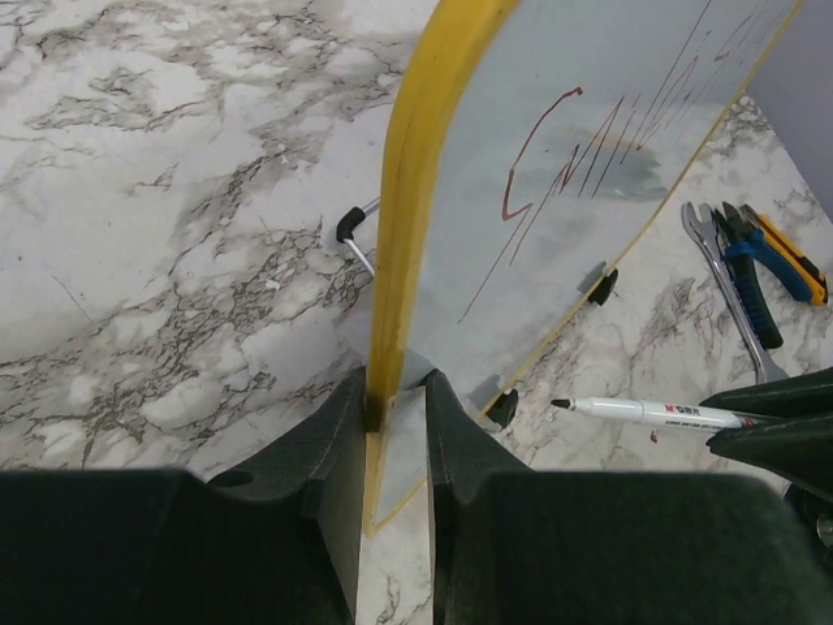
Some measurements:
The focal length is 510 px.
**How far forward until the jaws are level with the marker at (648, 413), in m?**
roughly 0.014 m

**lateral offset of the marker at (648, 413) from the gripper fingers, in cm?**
right: 9.3 cm

